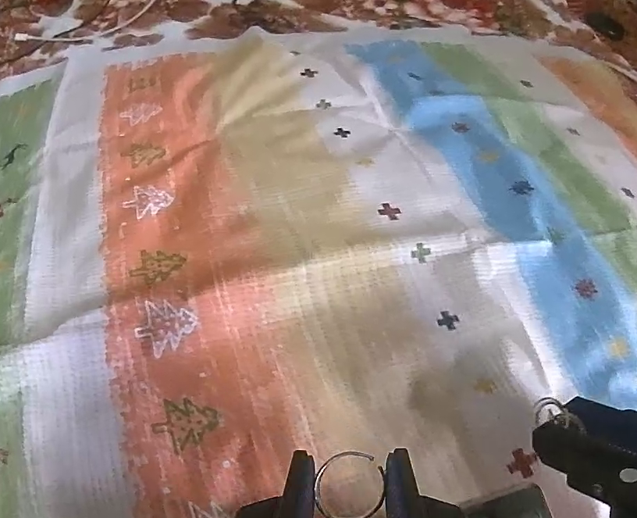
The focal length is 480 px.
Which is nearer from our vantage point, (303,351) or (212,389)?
(212,389)

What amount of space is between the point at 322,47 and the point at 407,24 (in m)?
0.19

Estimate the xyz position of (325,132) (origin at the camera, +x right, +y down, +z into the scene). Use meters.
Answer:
(0.006, -0.126, 0.465)

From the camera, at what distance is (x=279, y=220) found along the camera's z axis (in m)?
0.38

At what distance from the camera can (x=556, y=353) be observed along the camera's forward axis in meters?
0.33

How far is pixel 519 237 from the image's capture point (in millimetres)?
390

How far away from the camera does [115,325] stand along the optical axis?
297 mm

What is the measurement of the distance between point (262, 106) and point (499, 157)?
250mm

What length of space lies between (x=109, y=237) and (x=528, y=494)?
0.34 meters

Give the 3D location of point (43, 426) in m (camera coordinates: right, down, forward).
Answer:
(-0.173, 0.094, 0.249)

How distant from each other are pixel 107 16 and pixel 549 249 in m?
0.69

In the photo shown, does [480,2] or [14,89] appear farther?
[480,2]

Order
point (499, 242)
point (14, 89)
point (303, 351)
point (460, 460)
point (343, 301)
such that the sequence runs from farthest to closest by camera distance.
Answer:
1. point (14, 89)
2. point (499, 242)
3. point (343, 301)
4. point (303, 351)
5. point (460, 460)

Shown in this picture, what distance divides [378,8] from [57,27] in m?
0.51

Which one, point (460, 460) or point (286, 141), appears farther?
point (286, 141)

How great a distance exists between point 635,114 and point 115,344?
81.3 cm

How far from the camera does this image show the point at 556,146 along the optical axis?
20.60 inches

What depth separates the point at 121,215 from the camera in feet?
1.22

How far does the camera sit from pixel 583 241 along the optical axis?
40.0 centimetres

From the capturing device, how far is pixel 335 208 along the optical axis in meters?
0.39

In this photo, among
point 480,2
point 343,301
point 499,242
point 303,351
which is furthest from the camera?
point 480,2

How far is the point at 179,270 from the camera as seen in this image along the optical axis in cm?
34.3

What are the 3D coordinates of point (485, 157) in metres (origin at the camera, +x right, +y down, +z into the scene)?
(0.170, -0.110, 0.470)
